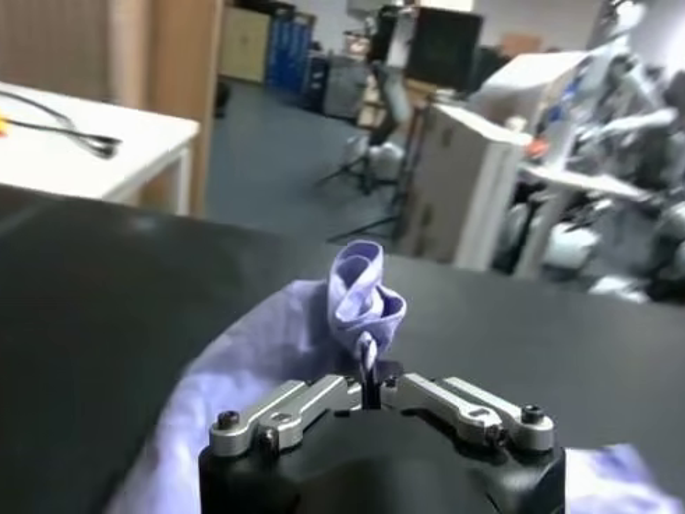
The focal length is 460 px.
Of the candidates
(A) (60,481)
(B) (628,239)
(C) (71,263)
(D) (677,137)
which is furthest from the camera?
(B) (628,239)

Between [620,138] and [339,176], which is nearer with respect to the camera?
[620,138]

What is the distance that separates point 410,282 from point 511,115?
7.370 feet

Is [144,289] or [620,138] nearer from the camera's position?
[144,289]

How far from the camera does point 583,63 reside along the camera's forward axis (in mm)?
2419

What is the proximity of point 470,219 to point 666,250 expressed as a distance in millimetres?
1319

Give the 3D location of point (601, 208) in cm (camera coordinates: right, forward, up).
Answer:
(123.8, 215.3, 22.9)

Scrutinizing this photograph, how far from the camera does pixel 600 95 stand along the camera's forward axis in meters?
2.56

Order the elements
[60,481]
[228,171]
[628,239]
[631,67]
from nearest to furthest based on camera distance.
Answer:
1. [60,481]
2. [631,67]
3. [228,171]
4. [628,239]

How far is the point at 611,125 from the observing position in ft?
8.18

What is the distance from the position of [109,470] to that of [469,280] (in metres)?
0.47

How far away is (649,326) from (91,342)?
655 millimetres

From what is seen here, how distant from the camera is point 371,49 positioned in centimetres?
304.0

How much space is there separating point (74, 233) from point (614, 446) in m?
0.58

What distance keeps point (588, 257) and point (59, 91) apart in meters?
2.92

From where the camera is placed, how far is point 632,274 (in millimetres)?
3078

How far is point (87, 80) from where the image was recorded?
170.8 centimetres

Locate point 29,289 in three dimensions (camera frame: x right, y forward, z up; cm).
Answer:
(-28.4, 41.7, -3.0)

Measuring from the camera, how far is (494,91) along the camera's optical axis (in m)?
2.67

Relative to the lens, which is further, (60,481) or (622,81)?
(622,81)

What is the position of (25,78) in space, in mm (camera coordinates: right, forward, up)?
(-1218, 1761, 683)

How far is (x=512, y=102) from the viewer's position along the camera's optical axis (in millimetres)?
2471

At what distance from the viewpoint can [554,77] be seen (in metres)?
2.22
